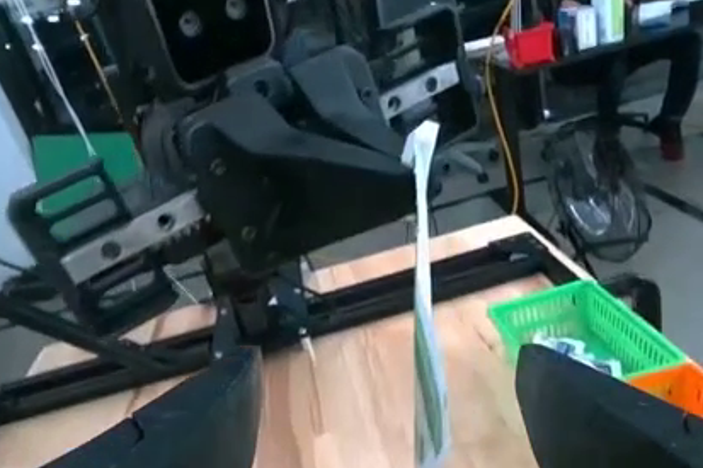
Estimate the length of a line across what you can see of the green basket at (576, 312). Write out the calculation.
Actual size ≈ 15.6 cm
Opposite edges: (488, 312), (662, 336)
Apparent size = √((662 − 488)² + (336 − 312)²) = 176 px
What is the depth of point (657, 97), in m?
3.39
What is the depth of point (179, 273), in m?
0.21
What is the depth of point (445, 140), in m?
0.25
